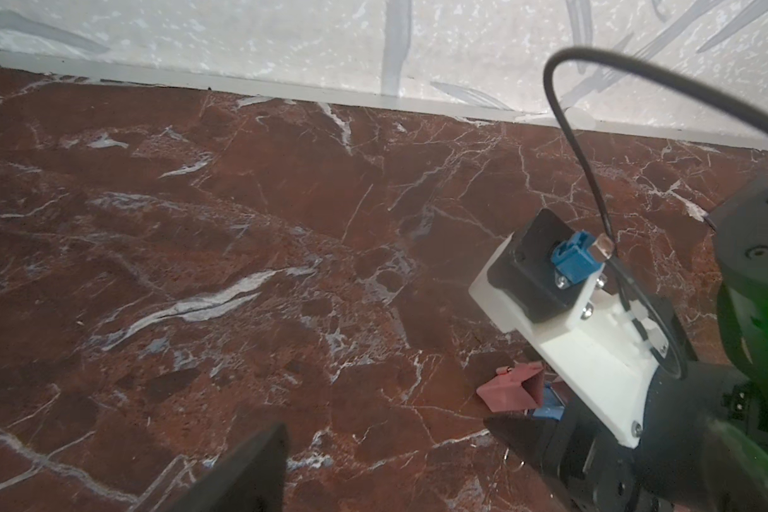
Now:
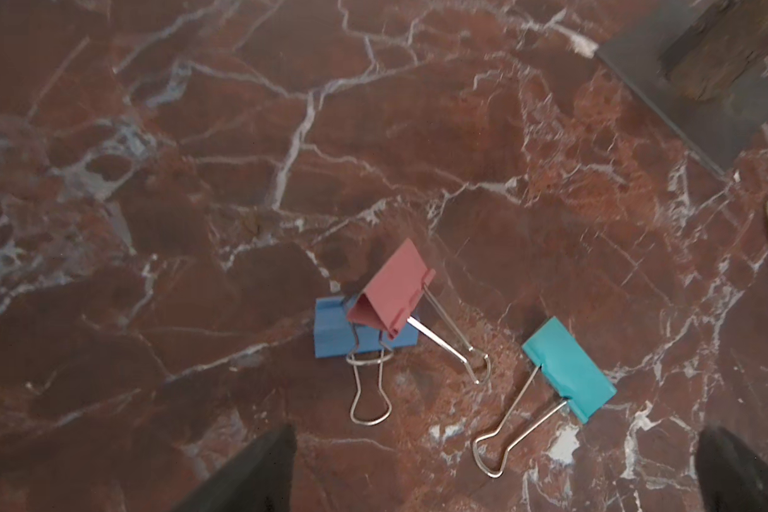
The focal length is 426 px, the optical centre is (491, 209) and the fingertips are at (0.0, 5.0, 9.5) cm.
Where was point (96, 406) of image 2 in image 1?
[393, 459]
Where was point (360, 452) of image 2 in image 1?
out of view
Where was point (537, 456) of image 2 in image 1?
out of view
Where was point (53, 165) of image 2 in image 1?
[358, 276]
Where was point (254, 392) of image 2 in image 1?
[487, 466]
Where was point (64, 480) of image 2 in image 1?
[377, 510]
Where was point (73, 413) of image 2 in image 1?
[380, 461]
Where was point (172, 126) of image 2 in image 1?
[424, 254]
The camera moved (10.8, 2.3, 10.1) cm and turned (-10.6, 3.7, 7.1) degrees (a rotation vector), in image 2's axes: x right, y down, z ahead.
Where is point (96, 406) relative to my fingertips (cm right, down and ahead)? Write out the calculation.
Match in image 1: (393, 459)
Lens distortion: small
Without the rotation = (393, 459) rotated by (10.6, -3.7, -7.1) degrees = (398, 376)
Shift in x = 398 - 96 = 302 px
Pixels from centre = 398 - 491 = -93 px
Depth = (focal length * move right - pixels from centre * move ahead) / shift = (426 * 10.8 - (-93) * 10.1) / 302 = (4600.8 - (-939.3)) / 302 = 5540.1 / 302 = 18.3 cm
Right of the camera ~ -17.0 cm
Down from the camera ~ 7.9 cm
From the fingertips = (right, down, depth) - fingertips = (-17.0, 7.9, 18.3) - (0.0, 5.0, 9.5) = (-17.0, 2.9, 8.8) cm
Between the fingers? no
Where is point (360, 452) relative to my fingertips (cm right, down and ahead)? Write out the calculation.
Match in image 1: out of view, so can't triangulate
Depth ~ 20.4 cm
Right of the camera ~ -6.3 cm
Down from the camera ~ 10.9 cm
From the fingertips = (right, down, depth) - fingertips = (-6.3, 10.9, 20.4) - (0.0, 5.0, 9.5) = (-6.3, 5.9, 10.9) cm
Between the fingers? no
